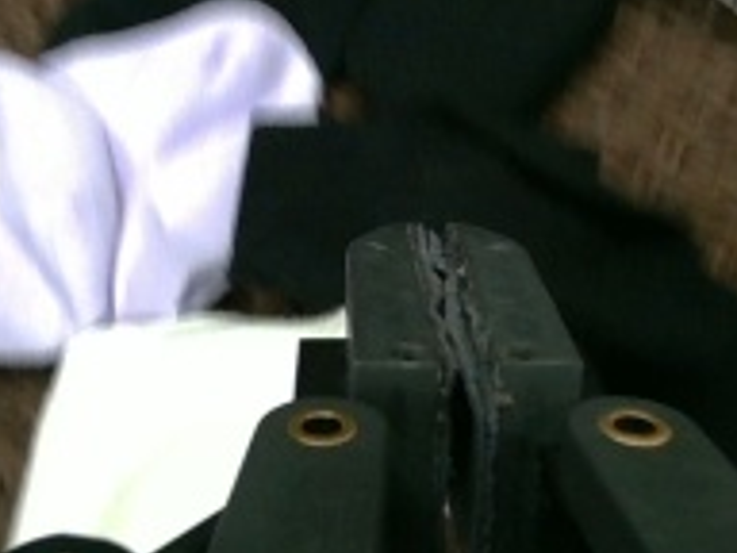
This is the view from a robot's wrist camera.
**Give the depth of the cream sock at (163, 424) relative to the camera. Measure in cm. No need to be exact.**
17 cm.

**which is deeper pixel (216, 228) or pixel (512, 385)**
Pixel (216, 228).

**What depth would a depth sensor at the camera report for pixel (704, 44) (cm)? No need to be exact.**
21 cm.

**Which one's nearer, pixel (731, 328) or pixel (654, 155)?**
Pixel (731, 328).

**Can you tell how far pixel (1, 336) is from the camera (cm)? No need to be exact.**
19 cm.

